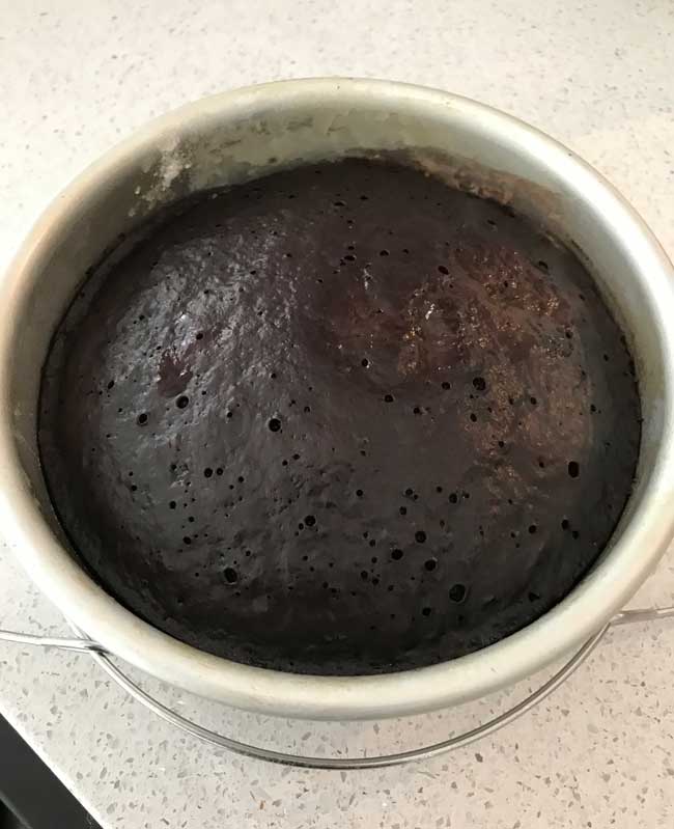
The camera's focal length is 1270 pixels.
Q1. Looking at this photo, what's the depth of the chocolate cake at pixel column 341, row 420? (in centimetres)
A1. 41 centimetres

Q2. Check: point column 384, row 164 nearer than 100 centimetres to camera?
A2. Yes

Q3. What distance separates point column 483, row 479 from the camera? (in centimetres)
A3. 41 centimetres

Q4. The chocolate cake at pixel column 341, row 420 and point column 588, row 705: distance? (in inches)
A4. 6 inches

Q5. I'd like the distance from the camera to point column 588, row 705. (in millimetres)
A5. 455 millimetres

